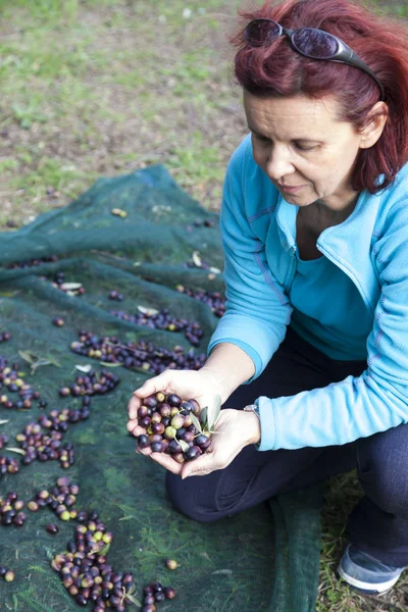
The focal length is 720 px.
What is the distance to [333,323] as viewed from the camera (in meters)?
2.68

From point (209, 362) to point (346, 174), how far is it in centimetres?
85

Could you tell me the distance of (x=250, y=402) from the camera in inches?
115

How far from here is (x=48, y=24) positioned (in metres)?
7.49

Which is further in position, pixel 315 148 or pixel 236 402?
pixel 236 402

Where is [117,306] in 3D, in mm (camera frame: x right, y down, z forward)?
(-510, 3, 4238)

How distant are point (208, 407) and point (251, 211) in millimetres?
734

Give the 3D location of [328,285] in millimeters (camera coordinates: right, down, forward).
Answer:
(449, -75, 2576)

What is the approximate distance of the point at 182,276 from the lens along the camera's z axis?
14.3ft

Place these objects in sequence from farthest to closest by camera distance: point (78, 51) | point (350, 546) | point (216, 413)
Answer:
point (78, 51) > point (350, 546) > point (216, 413)

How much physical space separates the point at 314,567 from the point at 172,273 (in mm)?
2085

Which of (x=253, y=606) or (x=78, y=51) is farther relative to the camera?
(x=78, y=51)

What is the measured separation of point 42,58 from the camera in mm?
6898

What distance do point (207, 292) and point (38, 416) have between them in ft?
4.53

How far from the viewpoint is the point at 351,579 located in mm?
2820

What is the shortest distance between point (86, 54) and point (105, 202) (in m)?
2.91

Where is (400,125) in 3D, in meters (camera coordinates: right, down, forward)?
(0.58, -0.53, 2.12)

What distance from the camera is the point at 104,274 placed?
14.2ft

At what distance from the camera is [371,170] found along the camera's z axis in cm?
217

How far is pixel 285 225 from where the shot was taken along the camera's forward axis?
2461mm

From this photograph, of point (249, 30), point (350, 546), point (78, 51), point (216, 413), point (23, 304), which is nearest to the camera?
point (249, 30)

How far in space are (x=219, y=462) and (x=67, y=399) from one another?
1491 mm

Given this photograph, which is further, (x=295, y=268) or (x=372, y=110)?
(x=295, y=268)
